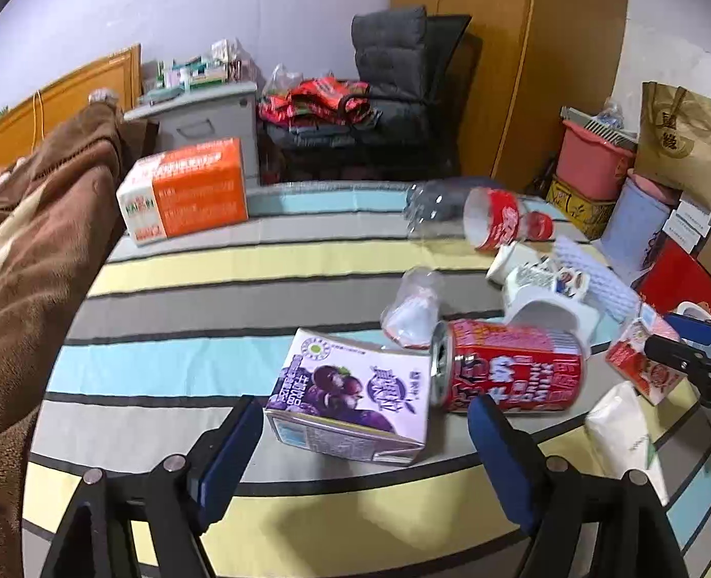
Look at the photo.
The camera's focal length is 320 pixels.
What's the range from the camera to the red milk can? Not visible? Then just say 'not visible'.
5.4 inches
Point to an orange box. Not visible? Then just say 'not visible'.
(185, 198)
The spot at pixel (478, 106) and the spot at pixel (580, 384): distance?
35.6 inches
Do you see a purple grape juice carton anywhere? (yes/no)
yes
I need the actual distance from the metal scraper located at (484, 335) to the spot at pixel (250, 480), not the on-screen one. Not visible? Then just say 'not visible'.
not visible
